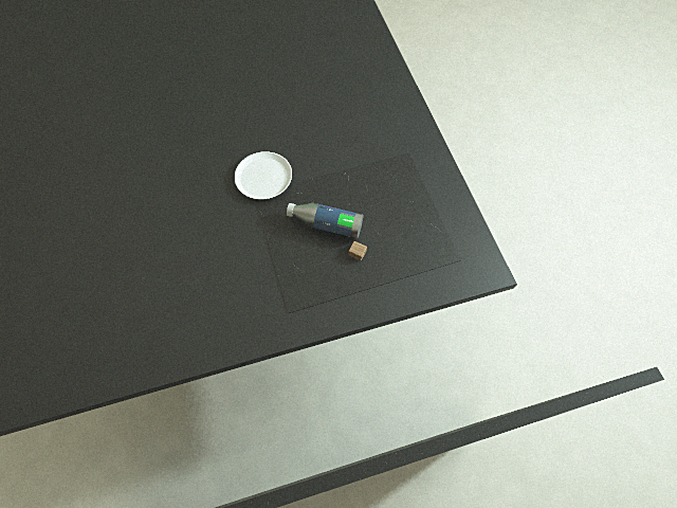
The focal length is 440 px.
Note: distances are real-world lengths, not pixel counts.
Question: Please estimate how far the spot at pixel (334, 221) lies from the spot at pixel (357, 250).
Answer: 0.081 meters

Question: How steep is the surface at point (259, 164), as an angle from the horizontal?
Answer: 1°

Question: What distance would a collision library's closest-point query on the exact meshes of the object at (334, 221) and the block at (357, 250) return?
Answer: 0.009 meters

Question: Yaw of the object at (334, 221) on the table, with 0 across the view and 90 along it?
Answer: 16°

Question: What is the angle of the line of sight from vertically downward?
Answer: 26°

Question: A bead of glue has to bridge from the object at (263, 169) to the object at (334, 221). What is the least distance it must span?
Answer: 0.050 meters

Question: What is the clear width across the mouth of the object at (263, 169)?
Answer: 0.138 meters

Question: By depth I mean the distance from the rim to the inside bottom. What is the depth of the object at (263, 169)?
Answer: 0.010 meters

